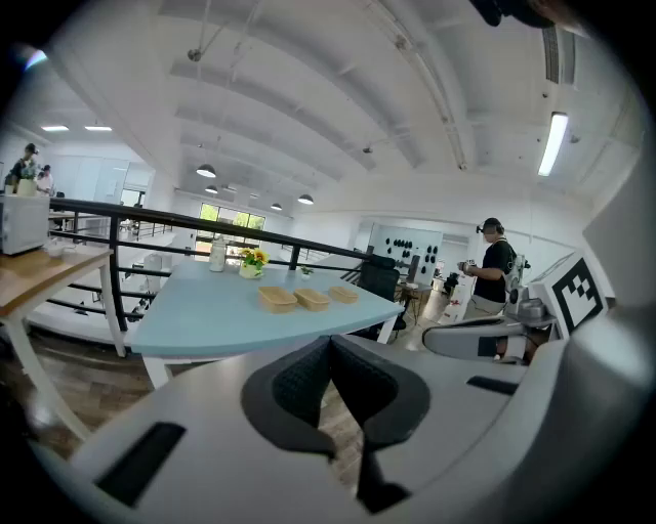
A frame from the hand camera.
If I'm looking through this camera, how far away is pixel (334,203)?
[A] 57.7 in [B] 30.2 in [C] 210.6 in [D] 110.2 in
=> C
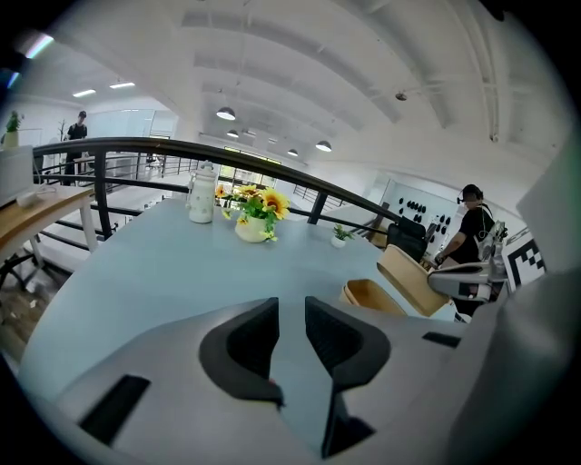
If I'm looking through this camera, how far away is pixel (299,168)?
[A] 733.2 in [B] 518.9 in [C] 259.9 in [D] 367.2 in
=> C
